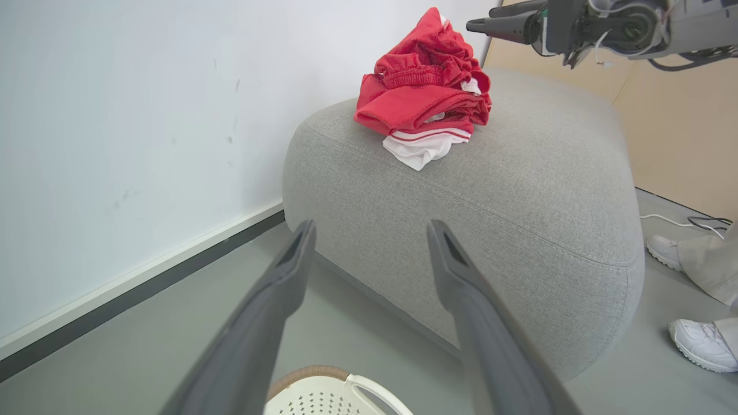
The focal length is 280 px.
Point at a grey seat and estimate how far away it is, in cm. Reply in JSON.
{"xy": [519, 191], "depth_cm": 34.5}
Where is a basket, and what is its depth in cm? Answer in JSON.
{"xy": [313, 372], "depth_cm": 33.0}
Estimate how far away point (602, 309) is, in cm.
30.0
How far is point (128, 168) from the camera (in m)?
0.392
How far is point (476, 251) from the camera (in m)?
0.340
